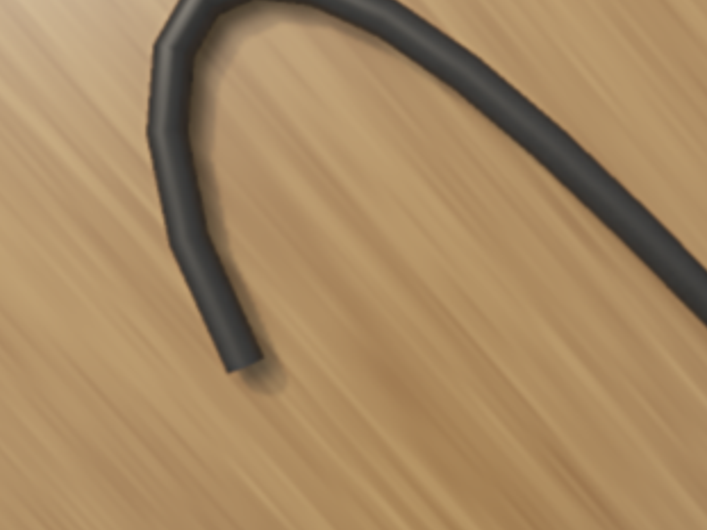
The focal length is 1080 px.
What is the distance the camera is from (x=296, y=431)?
0.166 m

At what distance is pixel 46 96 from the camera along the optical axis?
0.546ft

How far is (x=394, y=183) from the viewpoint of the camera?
16.3 centimetres

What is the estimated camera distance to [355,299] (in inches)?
6.45
